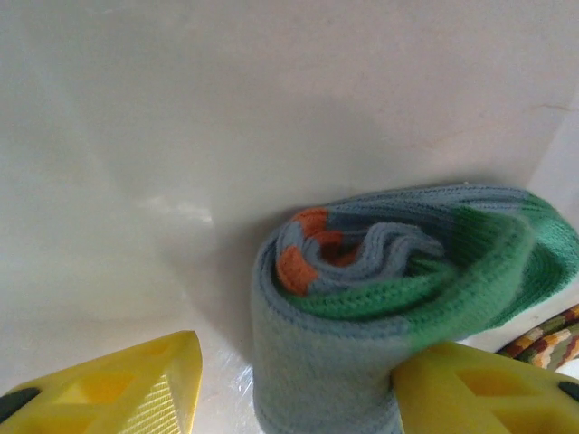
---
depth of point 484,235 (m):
0.086
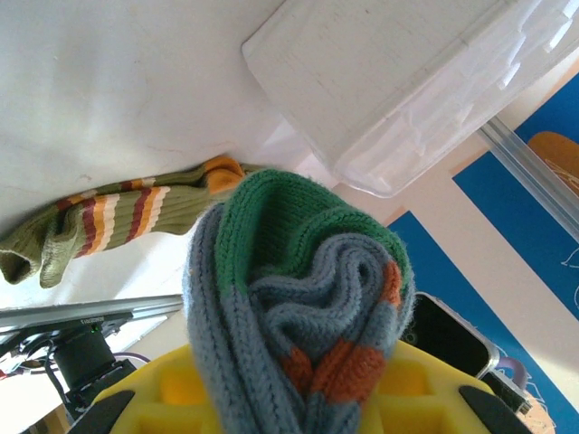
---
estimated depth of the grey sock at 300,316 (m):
0.064
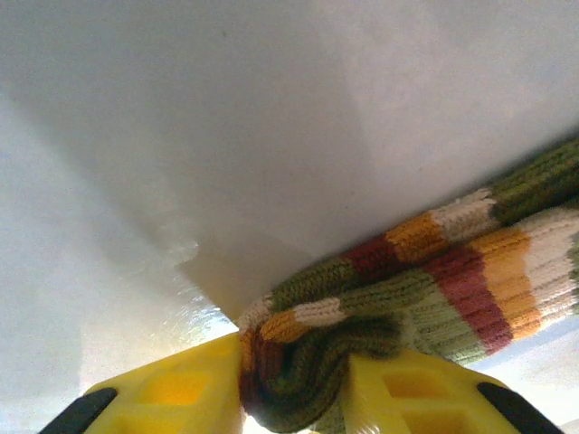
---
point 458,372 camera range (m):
0.067
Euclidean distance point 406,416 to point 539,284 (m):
0.047
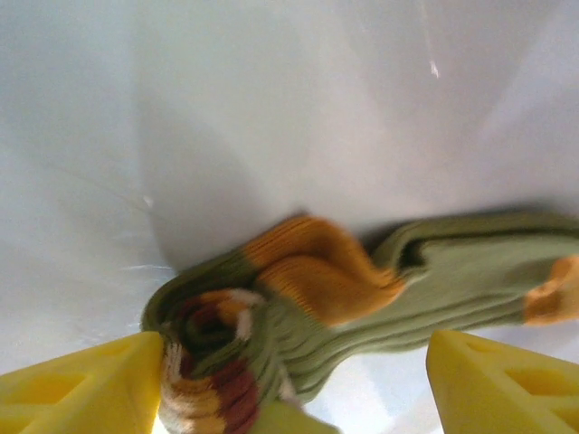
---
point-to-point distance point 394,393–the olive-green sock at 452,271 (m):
0.163
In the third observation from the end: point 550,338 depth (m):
0.673
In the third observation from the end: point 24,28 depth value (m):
0.151
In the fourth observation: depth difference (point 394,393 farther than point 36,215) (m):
0.182
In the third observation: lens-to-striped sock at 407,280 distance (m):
0.068
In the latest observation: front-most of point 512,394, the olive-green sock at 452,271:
point 512,394
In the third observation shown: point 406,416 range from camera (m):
0.056
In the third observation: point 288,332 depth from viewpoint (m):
0.072
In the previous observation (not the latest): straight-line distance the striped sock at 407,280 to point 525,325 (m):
0.044
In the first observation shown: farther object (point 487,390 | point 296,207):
point 296,207
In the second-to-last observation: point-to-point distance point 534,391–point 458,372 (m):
0.267
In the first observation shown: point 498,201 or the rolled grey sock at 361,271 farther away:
point 498,201
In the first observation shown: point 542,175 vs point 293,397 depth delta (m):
0.042
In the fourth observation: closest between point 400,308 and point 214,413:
point 214,413
